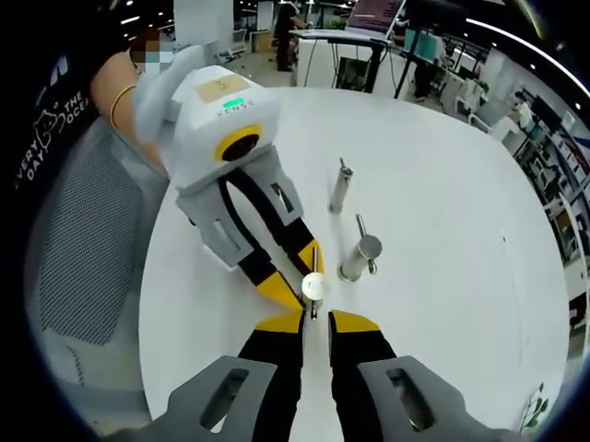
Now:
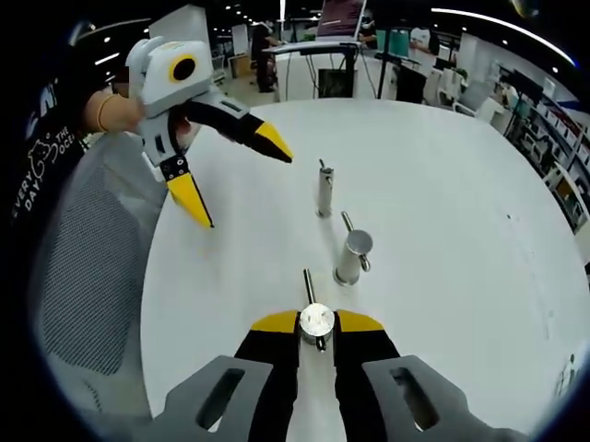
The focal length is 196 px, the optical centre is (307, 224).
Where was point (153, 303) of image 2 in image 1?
[154, 277]
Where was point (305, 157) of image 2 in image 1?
[322, 149]
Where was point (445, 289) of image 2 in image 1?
[436, 299]
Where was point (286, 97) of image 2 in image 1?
[305, 80]
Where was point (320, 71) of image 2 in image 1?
[342, 59]
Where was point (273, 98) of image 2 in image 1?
[290, 79]
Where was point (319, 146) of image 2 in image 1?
[337, 139]
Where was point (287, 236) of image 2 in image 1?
hidden
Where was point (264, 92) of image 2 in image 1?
[281, 71]
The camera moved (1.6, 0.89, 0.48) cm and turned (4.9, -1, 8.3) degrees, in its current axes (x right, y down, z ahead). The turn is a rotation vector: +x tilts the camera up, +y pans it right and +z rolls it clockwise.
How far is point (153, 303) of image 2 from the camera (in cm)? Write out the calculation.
Same point in image 1: (154, 277)
Lens distortion: too large to triangulate
Depth ≈ 15.9 cm
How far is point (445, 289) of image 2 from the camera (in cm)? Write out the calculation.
Same point in image 1: (436, 299)
Lens distortion: too large to triangulate
Depth ≈ 16.3 cm
